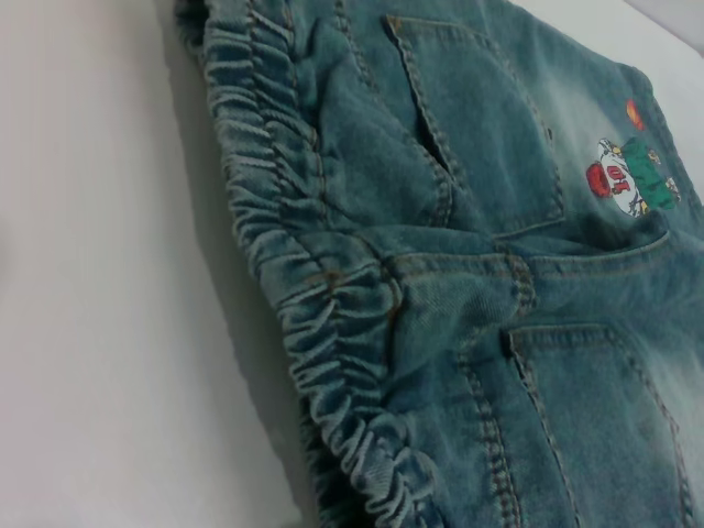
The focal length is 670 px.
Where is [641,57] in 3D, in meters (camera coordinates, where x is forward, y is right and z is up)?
(0.696, 0.306, 0.217)

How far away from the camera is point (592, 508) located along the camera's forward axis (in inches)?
12.66

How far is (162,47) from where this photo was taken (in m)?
0.268

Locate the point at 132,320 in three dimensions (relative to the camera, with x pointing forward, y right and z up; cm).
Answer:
(22.0, -6.9, -1.7)

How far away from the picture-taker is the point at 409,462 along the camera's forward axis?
251 millimetres

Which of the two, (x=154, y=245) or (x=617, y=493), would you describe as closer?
(x=154, y=245)

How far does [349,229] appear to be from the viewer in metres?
0.275

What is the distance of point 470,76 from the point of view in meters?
0.411

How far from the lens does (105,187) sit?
22.9cm

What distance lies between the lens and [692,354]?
0.463m

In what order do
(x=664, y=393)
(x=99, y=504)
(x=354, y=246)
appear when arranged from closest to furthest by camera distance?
(x=99, y=504), (x=354, y=246), (x=664, y=393)

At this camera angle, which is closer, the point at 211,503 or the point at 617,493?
the point at 211,503

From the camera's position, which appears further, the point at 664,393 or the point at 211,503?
the point at 664,393

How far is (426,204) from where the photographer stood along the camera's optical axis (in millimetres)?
307

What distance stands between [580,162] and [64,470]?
0.422m

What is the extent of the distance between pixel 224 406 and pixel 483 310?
0.129 meters

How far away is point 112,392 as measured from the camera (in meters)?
0.207

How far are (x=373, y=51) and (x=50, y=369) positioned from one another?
23.0 cm

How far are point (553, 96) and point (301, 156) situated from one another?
30.1 cm

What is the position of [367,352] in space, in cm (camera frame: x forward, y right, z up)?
(25.4, 0.9, -3.2)

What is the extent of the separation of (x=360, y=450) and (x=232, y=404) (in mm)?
47

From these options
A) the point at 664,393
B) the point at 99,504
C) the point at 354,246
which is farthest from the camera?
the point at 664,393

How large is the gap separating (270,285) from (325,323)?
24mm
